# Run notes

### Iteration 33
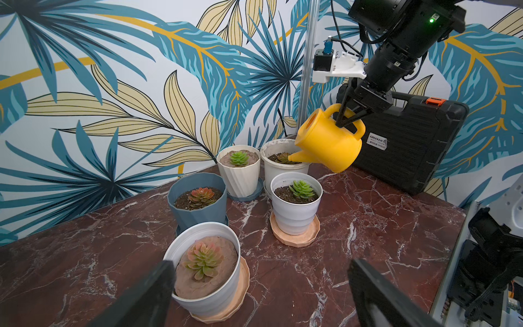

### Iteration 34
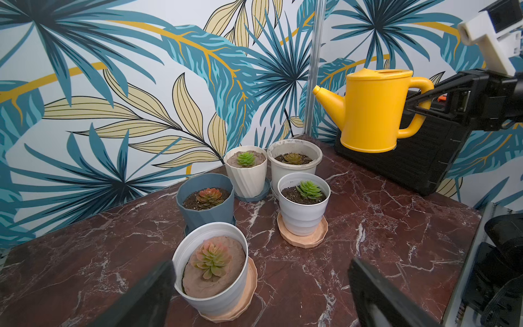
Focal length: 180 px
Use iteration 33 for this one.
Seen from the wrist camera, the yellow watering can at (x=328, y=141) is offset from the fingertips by 14.3 cm right.
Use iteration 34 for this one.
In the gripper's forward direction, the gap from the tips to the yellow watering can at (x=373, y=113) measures 23.7 cm.
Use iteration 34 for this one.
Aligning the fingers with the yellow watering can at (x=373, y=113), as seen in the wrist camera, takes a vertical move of 2.1 cm up.
